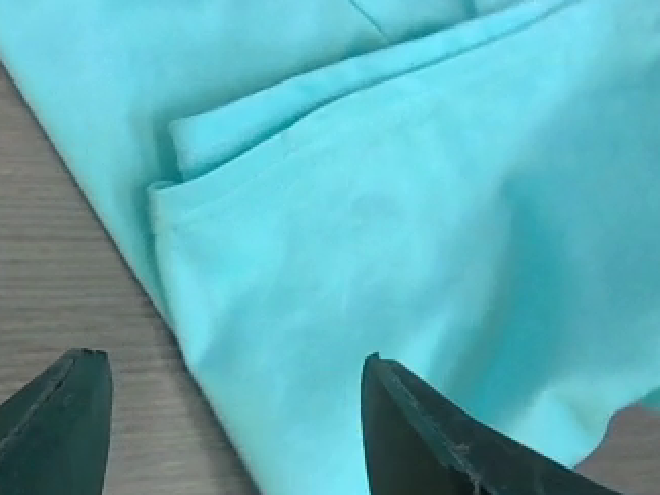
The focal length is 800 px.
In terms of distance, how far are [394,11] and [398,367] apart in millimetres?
204

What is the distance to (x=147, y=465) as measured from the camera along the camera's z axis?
262 mm

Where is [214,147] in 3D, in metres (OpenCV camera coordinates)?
(-0.038, -0.032, 0.261)

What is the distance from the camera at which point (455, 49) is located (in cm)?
30.7

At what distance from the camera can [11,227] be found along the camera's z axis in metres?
0.246

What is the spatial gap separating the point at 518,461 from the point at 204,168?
0.184 meters

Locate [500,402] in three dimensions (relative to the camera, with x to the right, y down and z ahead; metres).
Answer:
(0.058, 0.054, 0.282)

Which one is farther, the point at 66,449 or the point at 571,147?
the point at 571,147

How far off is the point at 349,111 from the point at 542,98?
8.5cm

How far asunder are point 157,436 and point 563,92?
202mm

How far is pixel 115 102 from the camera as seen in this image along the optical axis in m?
0.258

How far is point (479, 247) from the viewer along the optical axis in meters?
0.307

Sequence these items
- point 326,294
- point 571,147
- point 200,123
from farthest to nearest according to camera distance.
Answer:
point 571,147
point 326,294
point 200,123

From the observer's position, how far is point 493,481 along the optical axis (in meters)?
0.086

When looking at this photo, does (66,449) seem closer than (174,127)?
Yes

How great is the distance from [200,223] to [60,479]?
6.15 inches

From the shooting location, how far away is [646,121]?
0.319 meters

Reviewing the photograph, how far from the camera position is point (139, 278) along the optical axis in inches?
10.29

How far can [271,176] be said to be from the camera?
10.61 inches

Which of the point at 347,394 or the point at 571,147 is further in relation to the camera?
the point at 571,147

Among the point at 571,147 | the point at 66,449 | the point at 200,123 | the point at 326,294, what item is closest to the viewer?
the point at 66,449

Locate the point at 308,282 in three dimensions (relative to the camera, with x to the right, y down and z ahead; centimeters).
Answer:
(-0.8, 1.2, 27.7)

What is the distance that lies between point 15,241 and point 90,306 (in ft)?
0.105
